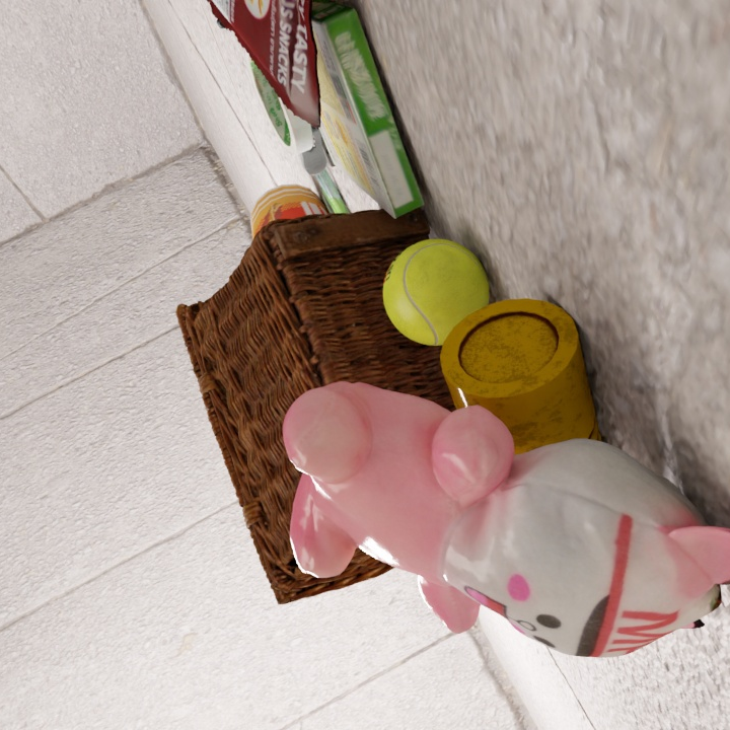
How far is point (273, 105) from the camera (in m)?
0.76
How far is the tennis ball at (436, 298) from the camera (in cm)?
57.2
